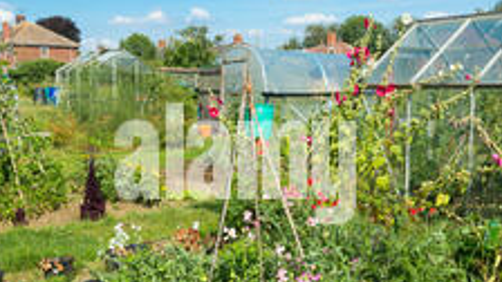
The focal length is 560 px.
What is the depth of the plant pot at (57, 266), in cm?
561.3
